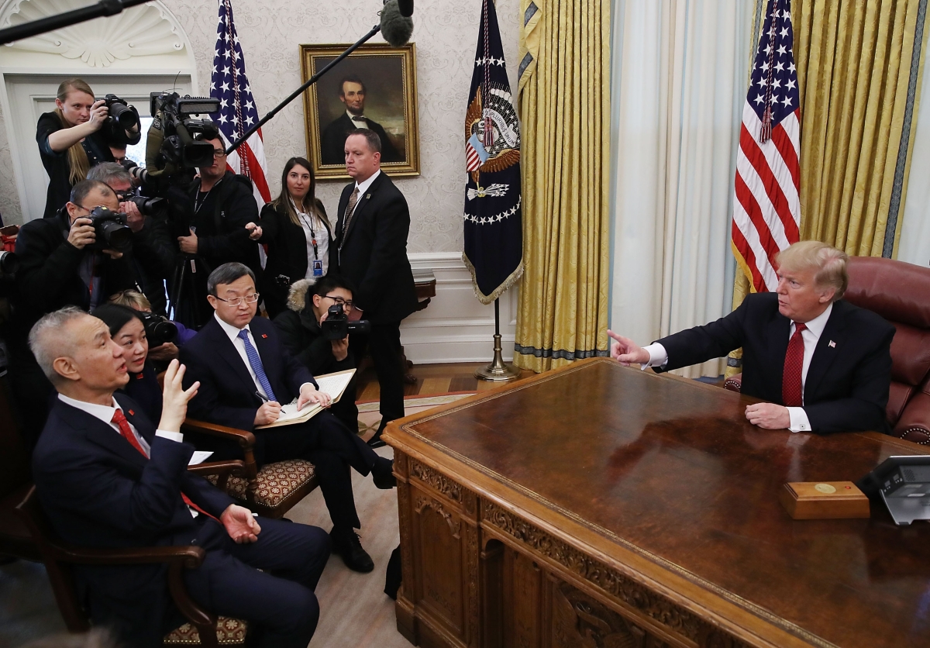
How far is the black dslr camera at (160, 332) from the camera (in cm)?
223.0
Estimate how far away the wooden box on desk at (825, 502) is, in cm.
149.7
